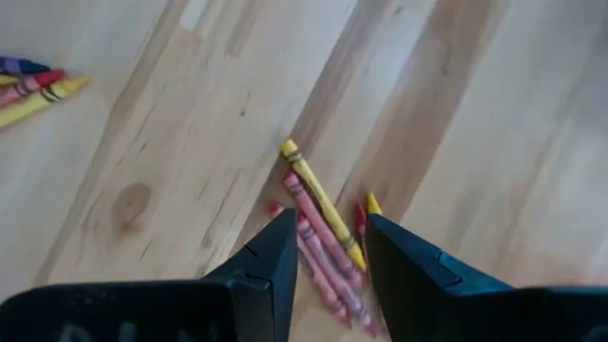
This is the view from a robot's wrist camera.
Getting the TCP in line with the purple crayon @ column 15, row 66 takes 0.171 m to the left and 0.051 m up.
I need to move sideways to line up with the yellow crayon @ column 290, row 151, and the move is 0.022 m to the left.
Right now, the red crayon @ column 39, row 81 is 0.184 m from the gripper tips.
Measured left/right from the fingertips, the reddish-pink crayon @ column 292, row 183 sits 0.021 m to the left.
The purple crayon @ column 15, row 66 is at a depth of 0.167 m.
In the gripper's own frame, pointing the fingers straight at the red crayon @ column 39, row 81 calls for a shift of 0.160 m to the left and 0.043 m up.
